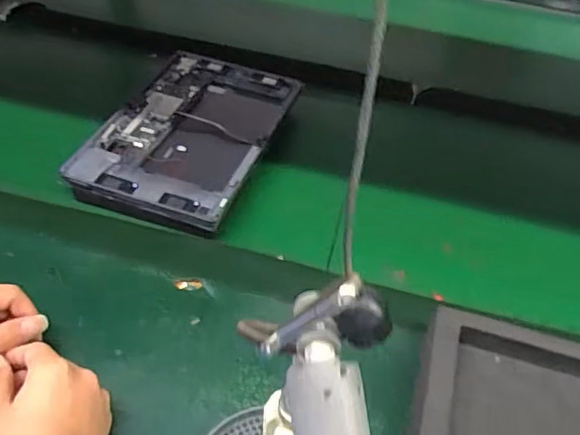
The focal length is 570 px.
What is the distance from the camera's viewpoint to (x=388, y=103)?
72.0 centimetres

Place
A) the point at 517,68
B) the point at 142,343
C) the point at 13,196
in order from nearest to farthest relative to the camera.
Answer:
1. the point at 142,343
2. the point at 13,196
3. the point at 517,68

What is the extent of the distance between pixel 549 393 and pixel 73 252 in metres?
0.412

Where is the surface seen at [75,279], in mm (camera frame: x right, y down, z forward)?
(-184, 53, 486)

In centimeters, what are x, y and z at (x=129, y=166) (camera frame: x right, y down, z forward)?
(-15.7, -5.0, 55.6)

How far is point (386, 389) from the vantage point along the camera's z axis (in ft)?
1.472

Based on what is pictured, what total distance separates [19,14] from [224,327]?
0.573m

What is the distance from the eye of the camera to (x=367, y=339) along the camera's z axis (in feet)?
0.503

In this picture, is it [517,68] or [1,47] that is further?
[517,68]

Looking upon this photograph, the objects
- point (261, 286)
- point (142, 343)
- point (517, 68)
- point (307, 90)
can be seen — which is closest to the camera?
point (142, 343)

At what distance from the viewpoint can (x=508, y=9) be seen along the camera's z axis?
36.36 inches

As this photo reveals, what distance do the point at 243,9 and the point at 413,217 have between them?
53.1 cm

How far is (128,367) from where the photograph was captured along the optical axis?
1.430 feet

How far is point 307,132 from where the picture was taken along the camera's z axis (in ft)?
2.362

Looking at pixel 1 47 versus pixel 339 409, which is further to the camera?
pixel 1 47

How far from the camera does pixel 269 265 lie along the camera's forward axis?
509 mm

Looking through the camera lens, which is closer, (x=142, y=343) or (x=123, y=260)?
(x=142, y=343)

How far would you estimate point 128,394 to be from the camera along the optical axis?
1.385ft

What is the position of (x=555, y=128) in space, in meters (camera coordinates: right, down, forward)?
(0.332, -0.111, 0.707)

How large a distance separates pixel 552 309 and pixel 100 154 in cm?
45.2

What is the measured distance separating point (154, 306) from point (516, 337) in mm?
291

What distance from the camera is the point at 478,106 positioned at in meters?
0.726
